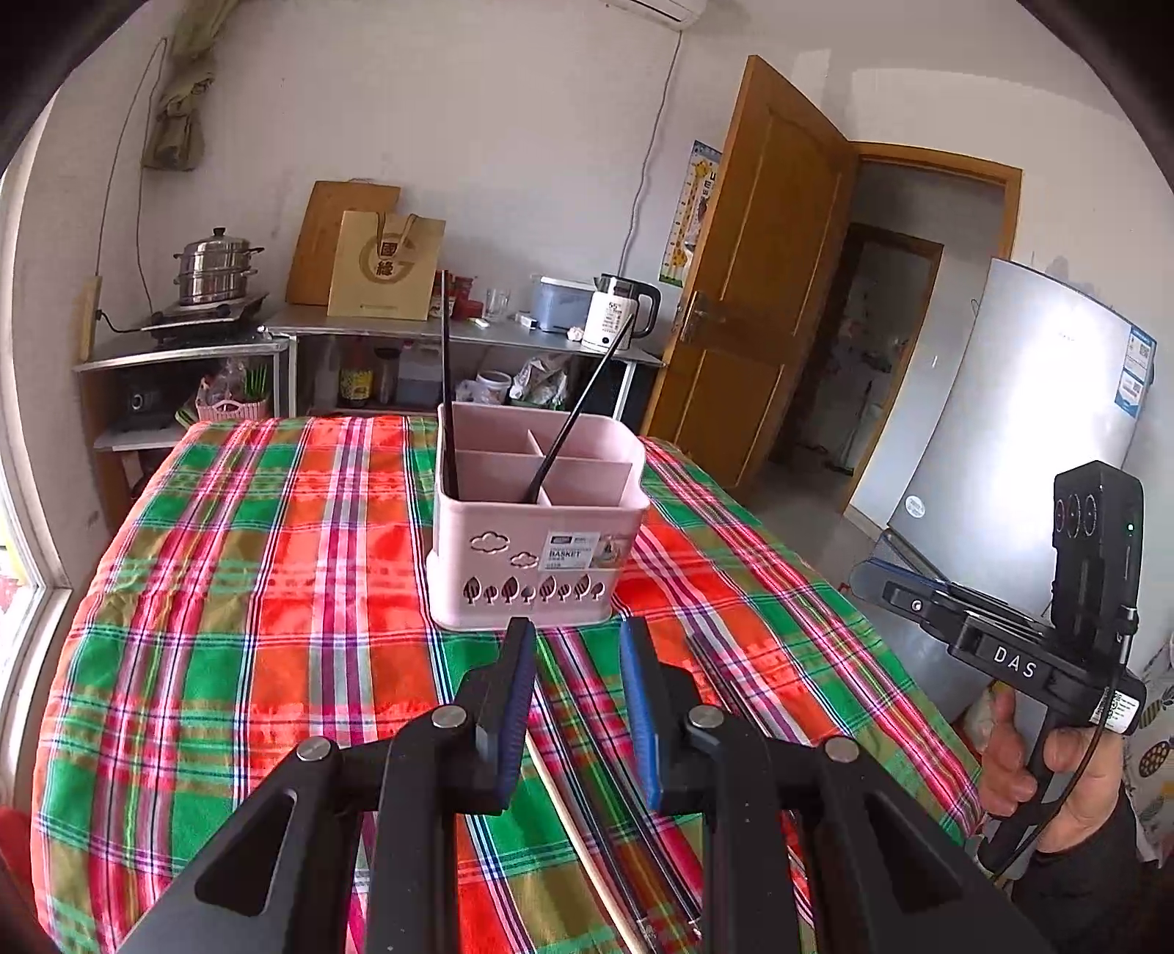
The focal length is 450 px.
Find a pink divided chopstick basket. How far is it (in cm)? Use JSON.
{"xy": [540, 547], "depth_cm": 30.3}
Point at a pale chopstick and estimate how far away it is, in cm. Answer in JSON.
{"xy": [569, 823], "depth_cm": 20.9}
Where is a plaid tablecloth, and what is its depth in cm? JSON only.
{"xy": [243, 610], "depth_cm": 25.8}
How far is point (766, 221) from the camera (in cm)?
124.5
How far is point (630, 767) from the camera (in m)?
0.252
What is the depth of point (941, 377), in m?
2.002
